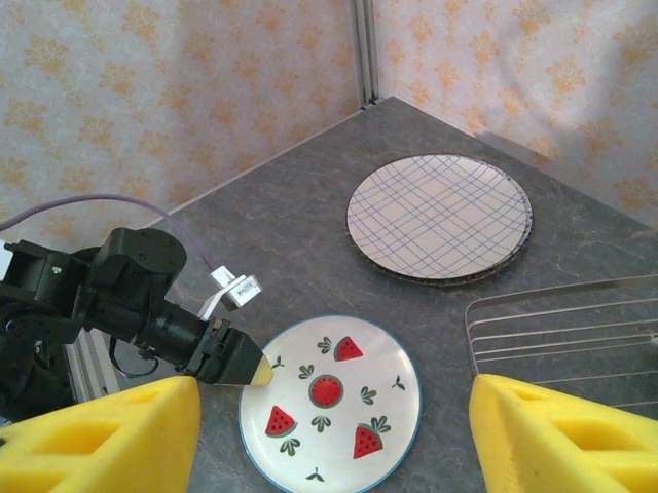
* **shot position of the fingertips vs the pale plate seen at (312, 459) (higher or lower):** Higher
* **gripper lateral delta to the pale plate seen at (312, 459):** Left: 0.02 metres
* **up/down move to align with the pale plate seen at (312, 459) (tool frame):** Down: 0.31 metres
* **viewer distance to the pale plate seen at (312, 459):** 0.41 metres
